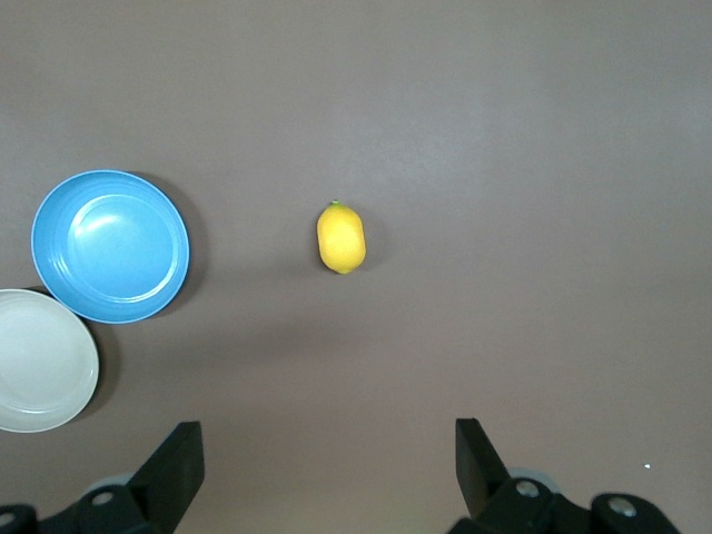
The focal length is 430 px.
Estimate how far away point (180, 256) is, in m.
0.564
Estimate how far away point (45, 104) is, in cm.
54.3
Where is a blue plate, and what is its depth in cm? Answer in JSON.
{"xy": [109, 245], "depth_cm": 56.6}
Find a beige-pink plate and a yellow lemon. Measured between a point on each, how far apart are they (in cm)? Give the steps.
Beige-pink plate: pixel (39, 358), depth ≈ 58.3 cm
Yellow lemon: pixel (340, 238), depth ≈ 52.1 cm
Offset in the image plane ≈ 44.5 cm
Depth offset = 58.3 - 52.1 = 6.2 cm
Total distance = sqrt(offset in the image plane^2 + depth offset^2) = sqrt(44.5^2 + 6.2^2) = 44.9 cm
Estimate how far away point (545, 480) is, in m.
0.646
